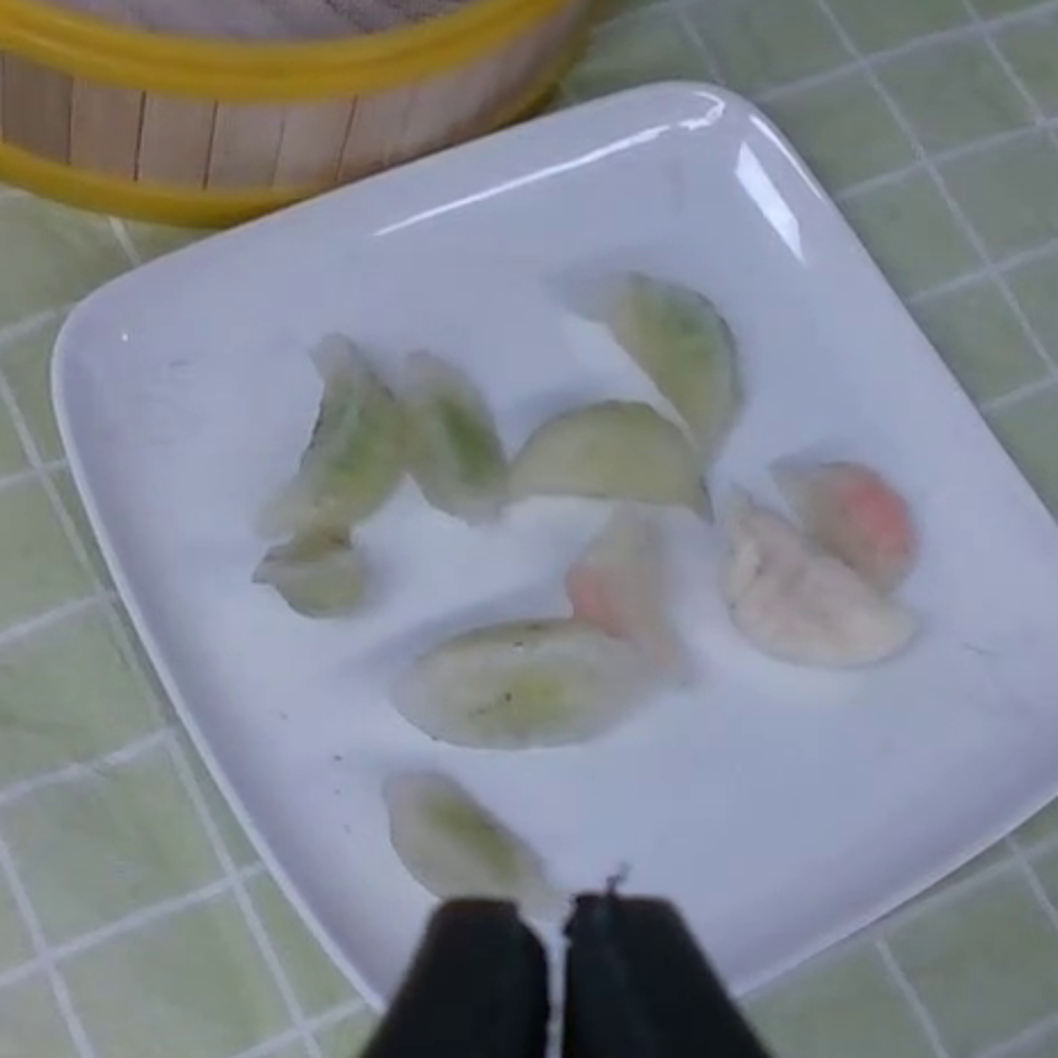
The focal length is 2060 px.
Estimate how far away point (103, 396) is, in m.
0.522
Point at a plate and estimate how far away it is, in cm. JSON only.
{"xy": [796, 791], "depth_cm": 53.0}
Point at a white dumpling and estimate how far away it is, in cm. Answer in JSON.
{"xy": [816, 615], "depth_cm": 53.4}
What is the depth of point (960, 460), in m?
0.573
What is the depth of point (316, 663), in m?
0.515
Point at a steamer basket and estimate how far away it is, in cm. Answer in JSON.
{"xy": [167, 129], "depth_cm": 53.1}
